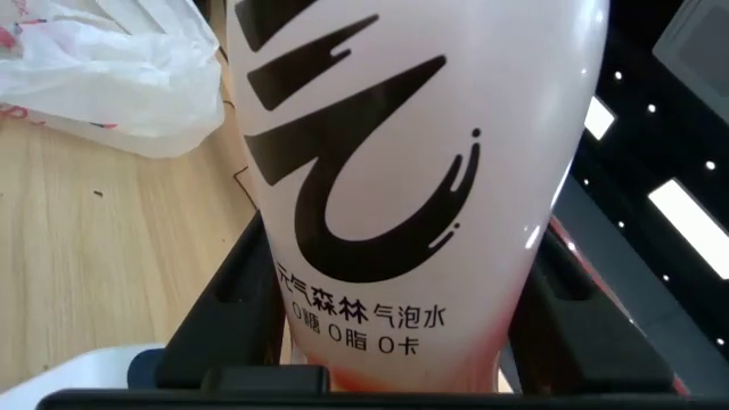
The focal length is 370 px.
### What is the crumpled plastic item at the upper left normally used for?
Carrying or holding items.

### From where this photo was taken, how far away is point 18,171, in millimetres? A rough figure will do. Just the number.
189

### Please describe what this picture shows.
A close view shows a white and pinkish drink container with black Chinese lettering held between dark gripper jaws, with a wooden-looking surface and a crumpled plastic bag to the left and bright ceiling lights to the right.

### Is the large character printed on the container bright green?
No, it is black.

### From where this photo was taken, how far away is the bag seen at 103,68, in millimetres? A rough figure will do. Just the number.
215

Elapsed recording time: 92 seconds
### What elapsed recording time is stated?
The stated elapsed recording time is 92 seconds.

